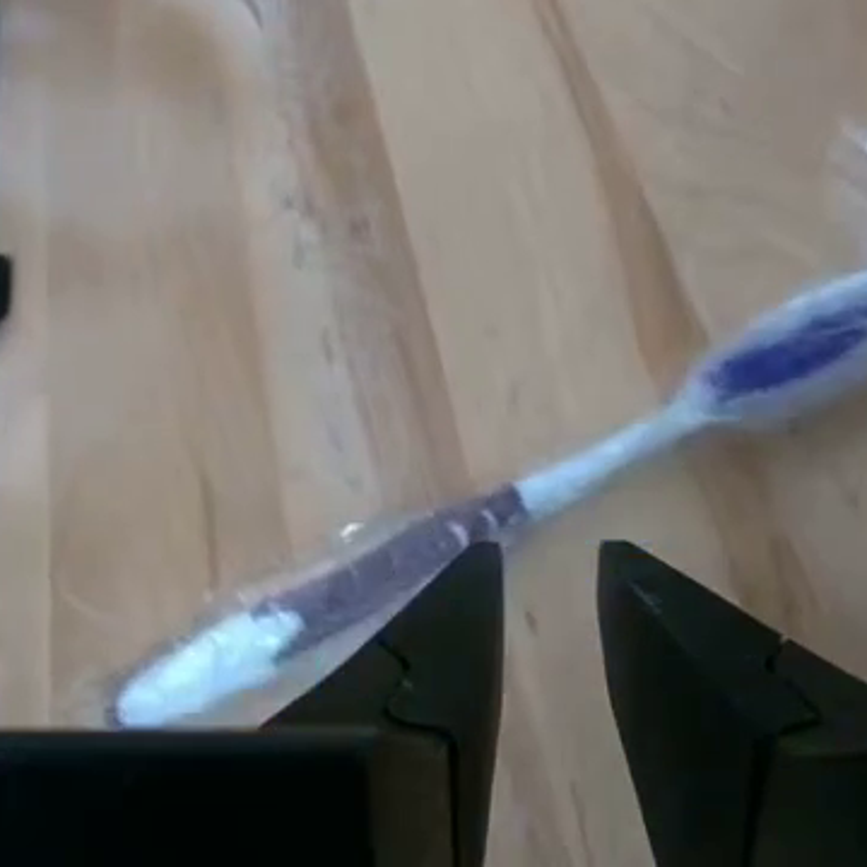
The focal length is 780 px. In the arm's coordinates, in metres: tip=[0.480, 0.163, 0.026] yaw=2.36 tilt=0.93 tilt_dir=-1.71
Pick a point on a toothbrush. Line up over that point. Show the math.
Toothbrush: pixel (540, 490)
Going straight down, the gripper lands at: (606, 584)
Offset right in the image: about -0.010 m
Offset up in the image: about 0.016 m
Image right, in the arm's axes = (cos(yaw), sin(yaw)) = (cos(2.36), sin(2.36)) = (-0.710, 0.704)
Image up, in the arm's axes = (-sin(yaw), cos(yaw)) = (-0.704, -0.710)
Move = offset right * image right + offset up * image up = -0.010 * (-0.710, 0.704) + 0.016 * (-0.704, -0.710) = (-0.004, -0.018) m
Target = tip + move = (0.480, 0.163) + (-0.004, -0.018) = (0.476, 0.145) m
Distance to move = sqrt((-0.004)^2 + (-0.018)^2) = 0.018 m
Lined up already (within 0.02 m)? 0.018 < 0.02, so yes
